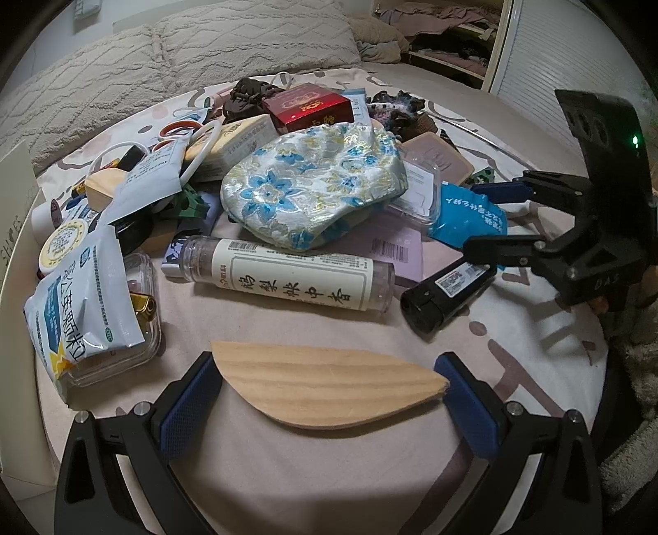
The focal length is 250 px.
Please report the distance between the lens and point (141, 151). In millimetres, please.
That's 182 mm.
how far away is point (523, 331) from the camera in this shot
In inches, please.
Around 4.6 in.
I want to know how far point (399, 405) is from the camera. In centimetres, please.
8.3 cm.
